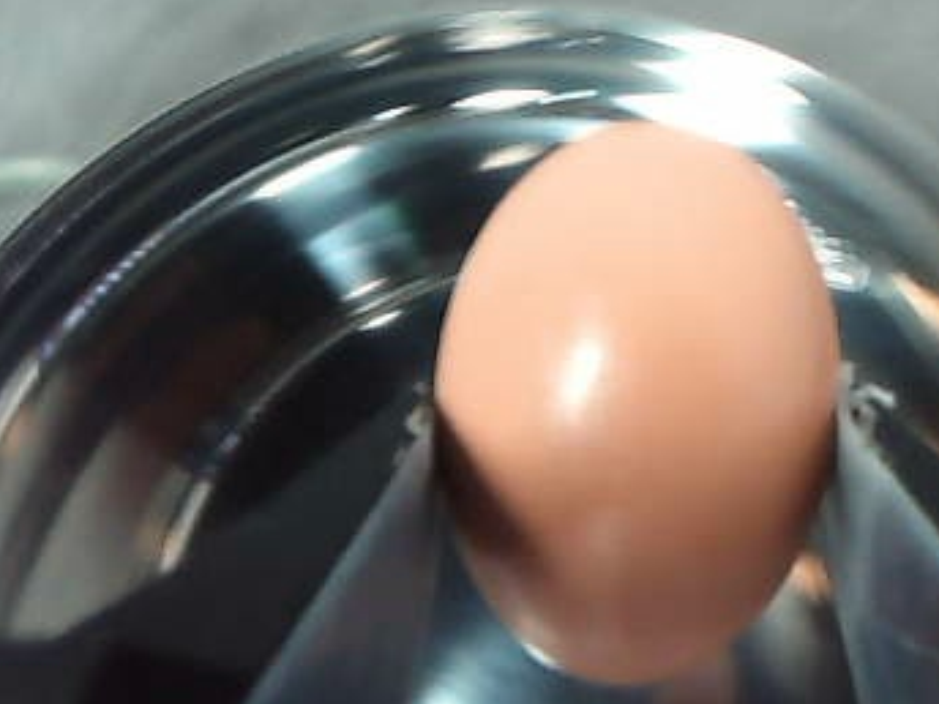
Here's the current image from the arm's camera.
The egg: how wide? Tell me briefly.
Around 4 cm, I'd say.
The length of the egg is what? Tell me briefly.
My estimate is 6 cm.
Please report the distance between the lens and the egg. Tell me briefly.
Its depth is about 11 cm.
